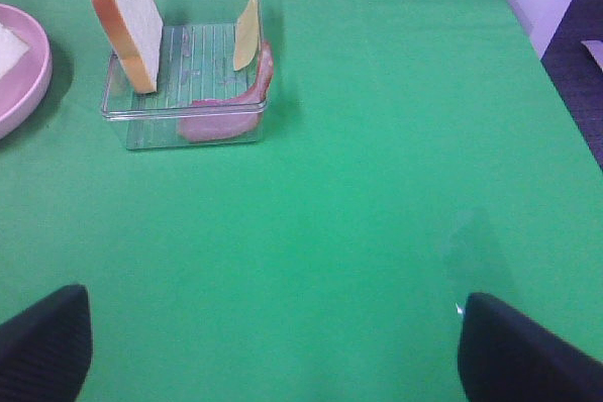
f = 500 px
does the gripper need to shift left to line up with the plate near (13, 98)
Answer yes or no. yes
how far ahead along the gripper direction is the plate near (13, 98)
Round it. 15 in
